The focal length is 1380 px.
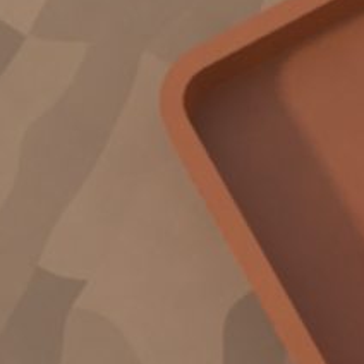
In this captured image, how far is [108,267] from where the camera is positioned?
1.188ft

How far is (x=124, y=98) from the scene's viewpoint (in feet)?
1.219

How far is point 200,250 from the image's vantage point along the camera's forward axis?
1.184ft

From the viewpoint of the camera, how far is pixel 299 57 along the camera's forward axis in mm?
366

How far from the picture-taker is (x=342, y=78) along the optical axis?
364 millimetres
